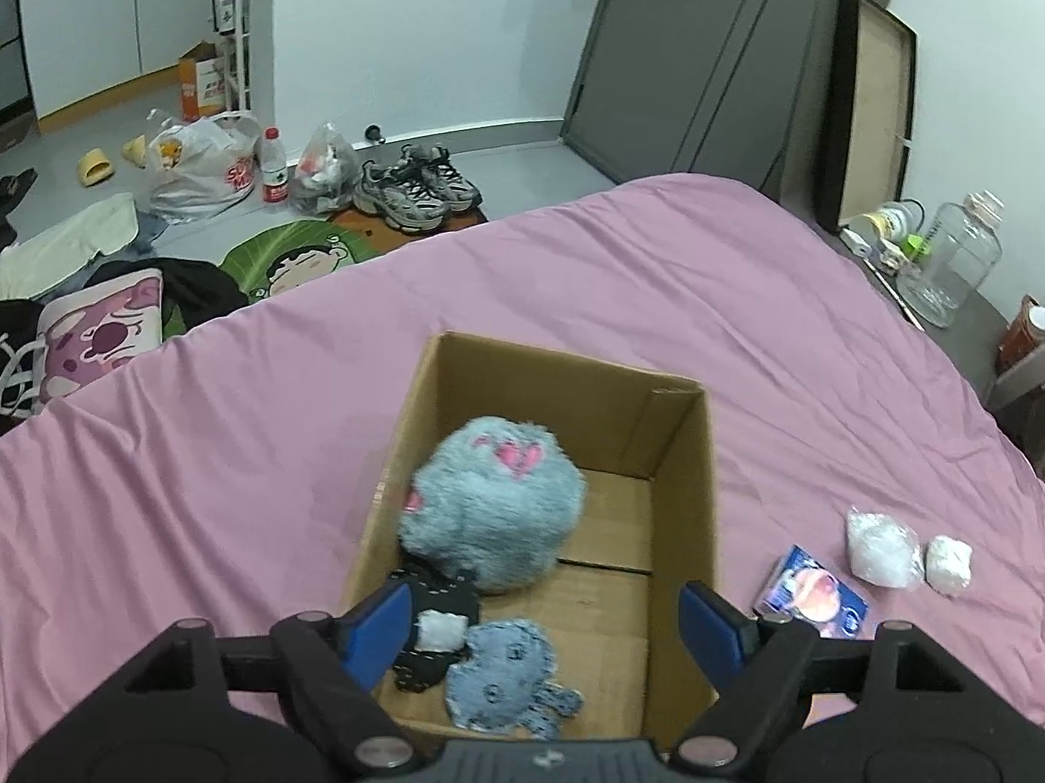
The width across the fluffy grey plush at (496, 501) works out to 8 centimeters.
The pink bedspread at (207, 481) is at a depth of 30 centimeters.
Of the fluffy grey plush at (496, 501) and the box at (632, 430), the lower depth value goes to the fluffy grey plush.
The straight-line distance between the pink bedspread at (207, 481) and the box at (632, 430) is 27 centimeters.
